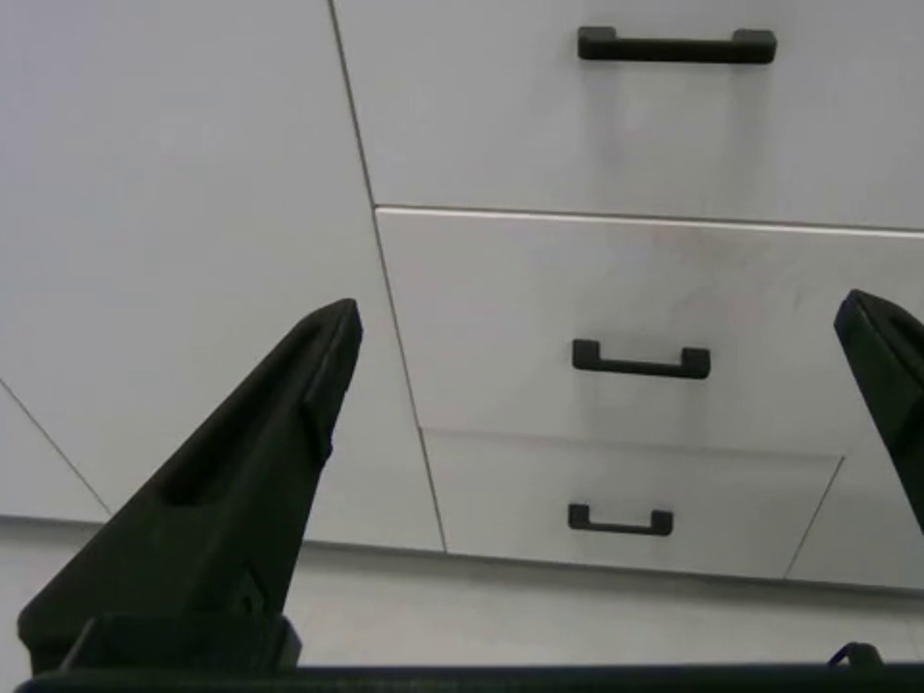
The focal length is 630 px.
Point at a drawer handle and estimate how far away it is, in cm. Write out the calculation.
Pixel: (749, 49)
Edge pixels: (578, 44), (774, 47)
Size in the image = sqrt((774 - 578)^2 + (47 - 44)^2) = 196 px
True size: about 10.1 cm
Distance from the camera = focal length * true size / size in the image = 630 * 10.1 / 196 = 32.5 cm
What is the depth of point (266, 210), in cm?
42.8
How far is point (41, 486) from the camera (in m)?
0.691
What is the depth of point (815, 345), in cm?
46.1
